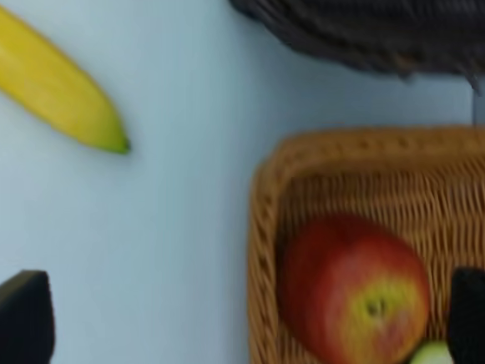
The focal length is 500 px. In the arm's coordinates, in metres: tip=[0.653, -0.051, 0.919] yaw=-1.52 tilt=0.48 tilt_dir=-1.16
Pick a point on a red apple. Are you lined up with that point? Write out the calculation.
Red apple: pixel (355, 289)
Spot straight below the gripper: (103, 159)
Gap right in the image ≈ 0.101 m
Gap up in the image ≈ -0.059 m
Image right, in the arm's axes = (cos(yaw), sin(yaw)) = (cos(-1.52), sin(-1.52)) = (0.051, -0.999)
Image up, in the arm's axes = (-sin(yaw), cos(yaw)) = (0.999, 0.051)
Move = gap right · image right + gap up · image up = 0.101 · (0.051, -0.999) + (-0.059) · (0.999, 0.051) = (-0.054, -0.104) m
Goal = tip + move = (0.653, -0.051) + (-0.054, -0.104) = (0.599, -0.155) m
Length of the move = √((-0.054)² + (-0.104)²) = 0.117 m
Lined up (within 0.02 m)? 0.117 ≥ 0.02, so no
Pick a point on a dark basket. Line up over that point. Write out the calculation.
Dark basket: pixel (363, 13)
Spot straight below the gripper: (103, 159)
Gap right in the image ≈ 0.164 m
Gap up in the image ≈ 0.079 m
Image right, in the arm's axes = (cos(yaw), sin(yaw)) = (cos(-1.52), sin(-1.52)) = (0.051, -0.999)
Image up, in the arm's axes = (-sin(yaw), cos(yaw)) = (0.999, 0.051)
Move = gap right · image right + gap up · image up = 0.164 · (0.051, -0.999) + 0.079 · (0.999, 0.051) = (0.087, -0.160) m
Goal = tip + move = (0.653, -0.051) + (0.087, -0.160) = (0.740, -0.211) m
Length of the move = √(0.087² + (-0.160)²) = 0.182 m
Lined up before moving (within 0.02 m)? 0.182 ≥ 0.02, so no
